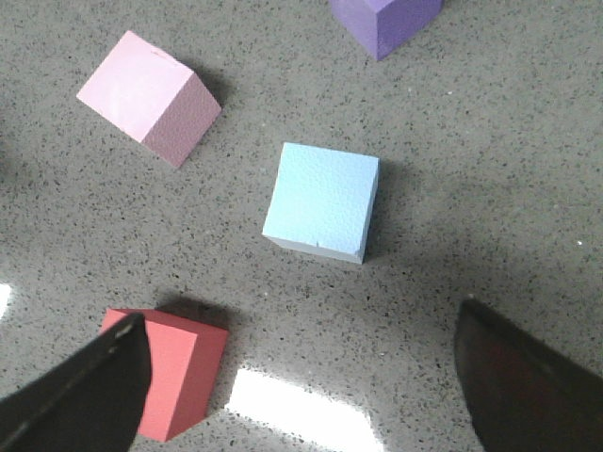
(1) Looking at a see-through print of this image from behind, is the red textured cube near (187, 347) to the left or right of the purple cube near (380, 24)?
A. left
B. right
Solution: B
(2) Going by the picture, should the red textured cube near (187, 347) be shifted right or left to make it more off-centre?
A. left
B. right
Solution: A
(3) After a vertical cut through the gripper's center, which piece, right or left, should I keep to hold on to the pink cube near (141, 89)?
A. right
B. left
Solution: B
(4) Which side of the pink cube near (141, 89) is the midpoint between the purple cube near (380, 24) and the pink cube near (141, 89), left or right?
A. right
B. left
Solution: A
